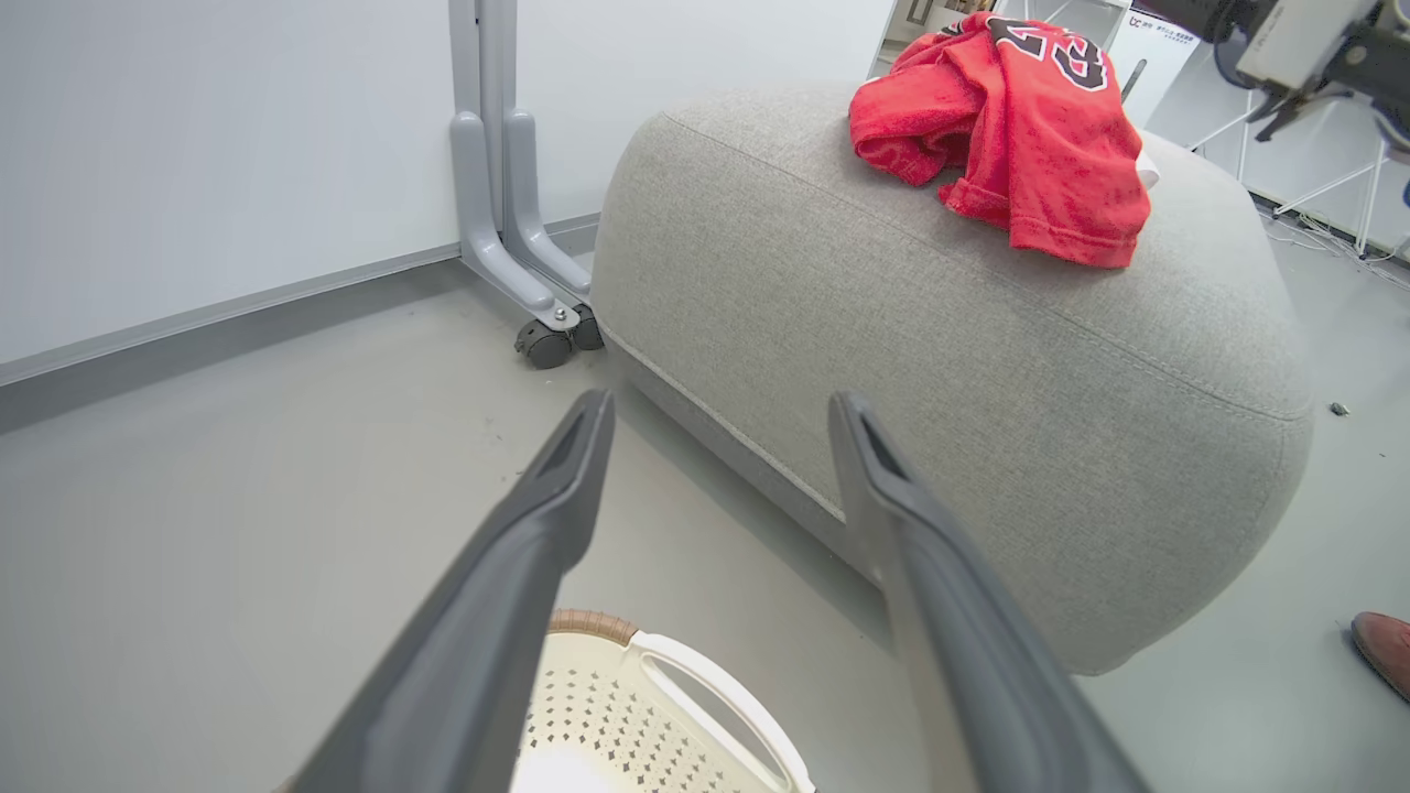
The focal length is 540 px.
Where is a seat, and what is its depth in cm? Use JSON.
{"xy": [993, 387], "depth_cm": 32.3}
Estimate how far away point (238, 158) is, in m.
0.458
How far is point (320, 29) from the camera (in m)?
0.454
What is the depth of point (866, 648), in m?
0.468
